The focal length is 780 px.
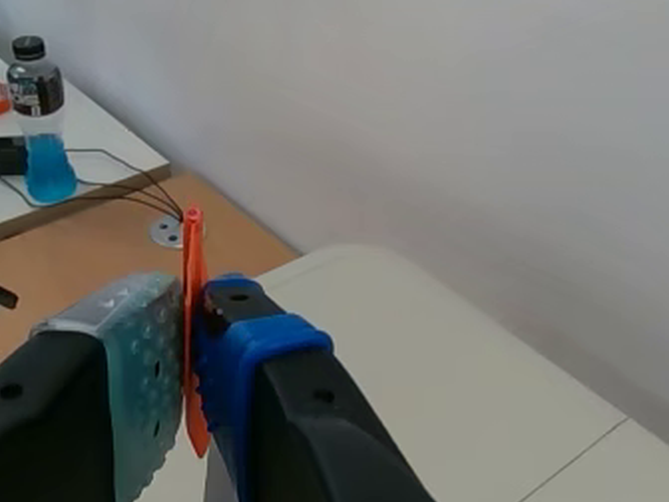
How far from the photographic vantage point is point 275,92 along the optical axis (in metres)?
0.954

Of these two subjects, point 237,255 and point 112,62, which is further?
point 112,62

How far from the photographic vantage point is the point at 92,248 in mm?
1013

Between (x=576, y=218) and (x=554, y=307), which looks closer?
(x=576, y=218)

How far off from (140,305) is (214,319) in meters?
0.011

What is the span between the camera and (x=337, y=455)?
7.8 cm

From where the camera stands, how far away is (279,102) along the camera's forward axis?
3.141 ft

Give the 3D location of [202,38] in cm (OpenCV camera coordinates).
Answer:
(-17.6, -28.0, 103.1)

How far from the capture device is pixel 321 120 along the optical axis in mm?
911

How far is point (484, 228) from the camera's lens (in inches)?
30.98

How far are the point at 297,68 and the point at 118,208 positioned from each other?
0.351 meters

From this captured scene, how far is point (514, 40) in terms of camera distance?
0.683 meters

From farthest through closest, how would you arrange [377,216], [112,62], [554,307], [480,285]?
[112,62]
[377,216]
[480,285]
[554,307]

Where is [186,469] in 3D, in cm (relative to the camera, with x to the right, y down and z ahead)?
(-9.5, 14.0, 49.0)

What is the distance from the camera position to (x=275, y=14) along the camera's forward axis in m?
0.902

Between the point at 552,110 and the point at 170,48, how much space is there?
610 millimetres

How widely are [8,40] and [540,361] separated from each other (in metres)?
1.334

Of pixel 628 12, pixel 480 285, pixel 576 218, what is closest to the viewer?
pixel 628 12

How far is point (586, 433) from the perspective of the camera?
544mm

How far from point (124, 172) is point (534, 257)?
64.1 centimetres

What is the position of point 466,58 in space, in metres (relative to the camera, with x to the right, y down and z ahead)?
(0.119, -0.174, 0.728)

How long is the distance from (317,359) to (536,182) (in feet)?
2.131
